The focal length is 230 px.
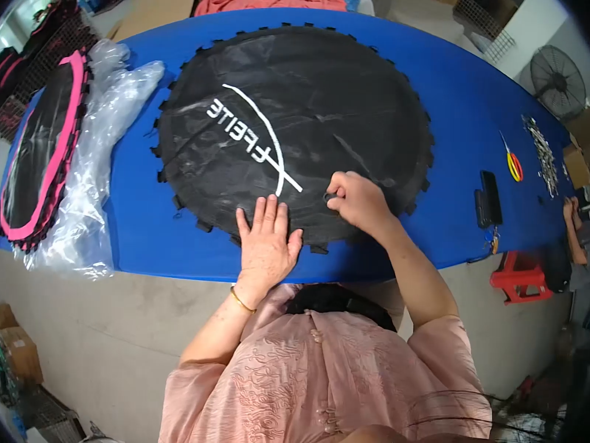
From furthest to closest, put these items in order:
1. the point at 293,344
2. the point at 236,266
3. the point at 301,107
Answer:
the point at 301,107 → the point at 236,266 → the point at 293,344

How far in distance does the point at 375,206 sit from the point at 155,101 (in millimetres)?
619

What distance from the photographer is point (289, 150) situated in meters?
0.487

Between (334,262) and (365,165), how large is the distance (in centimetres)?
23.1

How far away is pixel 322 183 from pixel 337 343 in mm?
315

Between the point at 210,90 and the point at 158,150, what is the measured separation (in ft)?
0.705

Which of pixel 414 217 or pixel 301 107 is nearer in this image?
pixel 414 217

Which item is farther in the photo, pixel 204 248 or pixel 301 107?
pixel 301 107

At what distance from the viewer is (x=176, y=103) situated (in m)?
0.483

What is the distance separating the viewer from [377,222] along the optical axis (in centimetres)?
34.9

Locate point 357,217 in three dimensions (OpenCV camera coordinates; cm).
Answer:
(10.5, -0.6, 37.3)

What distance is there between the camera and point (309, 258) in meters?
0.447

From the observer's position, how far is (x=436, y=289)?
1.036ft

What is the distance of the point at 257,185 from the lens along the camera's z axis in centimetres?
46.1

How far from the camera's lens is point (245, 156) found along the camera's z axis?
1.555ft

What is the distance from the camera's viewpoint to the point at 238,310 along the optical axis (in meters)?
0.369

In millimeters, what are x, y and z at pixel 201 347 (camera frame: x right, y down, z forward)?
(-170, 233, 346)

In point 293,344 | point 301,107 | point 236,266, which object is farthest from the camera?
point 301,107

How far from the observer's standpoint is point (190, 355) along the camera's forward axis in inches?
13.35

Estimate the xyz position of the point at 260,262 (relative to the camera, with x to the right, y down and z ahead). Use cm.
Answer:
(-5.9, 7.1, 38.8)

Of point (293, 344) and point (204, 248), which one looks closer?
point (293, 344)

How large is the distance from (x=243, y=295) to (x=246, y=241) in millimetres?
101

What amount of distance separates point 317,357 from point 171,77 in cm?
75.0
